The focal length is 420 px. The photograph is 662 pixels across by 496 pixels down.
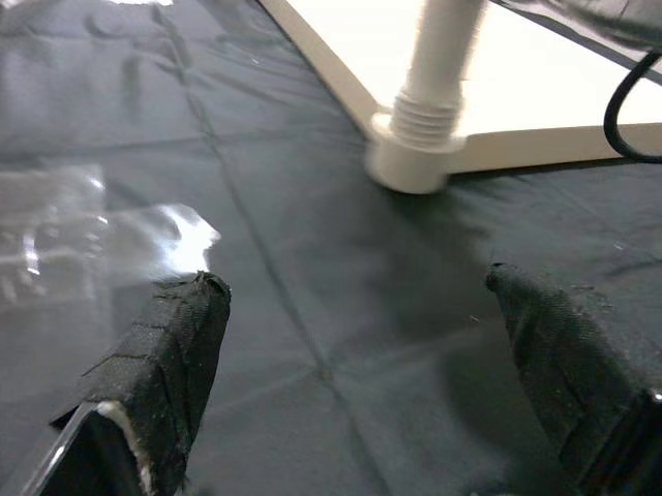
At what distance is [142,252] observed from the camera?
0.18 metres

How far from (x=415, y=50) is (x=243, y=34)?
253 millimetres

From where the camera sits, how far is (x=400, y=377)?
161 millimetres

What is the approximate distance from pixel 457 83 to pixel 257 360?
164 mm

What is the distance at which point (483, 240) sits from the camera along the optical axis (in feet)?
0.76

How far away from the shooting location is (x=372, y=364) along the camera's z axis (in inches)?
6.43

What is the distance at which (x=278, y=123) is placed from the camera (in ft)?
0.95

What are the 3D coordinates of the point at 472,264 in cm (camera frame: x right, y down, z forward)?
(6.8, 0.8, 21.5)

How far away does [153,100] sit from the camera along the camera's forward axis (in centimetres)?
28.2

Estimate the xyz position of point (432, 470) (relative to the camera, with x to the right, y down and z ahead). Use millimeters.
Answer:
(31, 72, 137)

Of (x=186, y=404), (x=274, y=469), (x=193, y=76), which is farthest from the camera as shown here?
(x=193, y=76)

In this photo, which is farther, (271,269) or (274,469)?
(271,269)

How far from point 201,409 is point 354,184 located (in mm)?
184

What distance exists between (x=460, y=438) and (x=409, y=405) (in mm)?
20

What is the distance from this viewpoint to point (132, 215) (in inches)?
7.89

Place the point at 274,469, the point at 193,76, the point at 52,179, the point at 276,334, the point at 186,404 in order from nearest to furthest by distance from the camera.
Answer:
the point at 186,404 → the point at 274,469 → the point at 276,334 → the point at 52,179 → the point at 193,76

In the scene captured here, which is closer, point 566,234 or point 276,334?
point 276,334

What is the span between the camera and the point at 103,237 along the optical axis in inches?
7.37

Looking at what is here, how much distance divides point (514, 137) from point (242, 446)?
24.7 centimetres

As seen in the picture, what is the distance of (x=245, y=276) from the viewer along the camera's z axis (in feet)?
0.61

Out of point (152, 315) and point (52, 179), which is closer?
point (152, 315)

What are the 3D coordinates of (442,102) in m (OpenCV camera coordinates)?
(0.053, -0.075, 0.216)

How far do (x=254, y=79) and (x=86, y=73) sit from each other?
0.388 feet
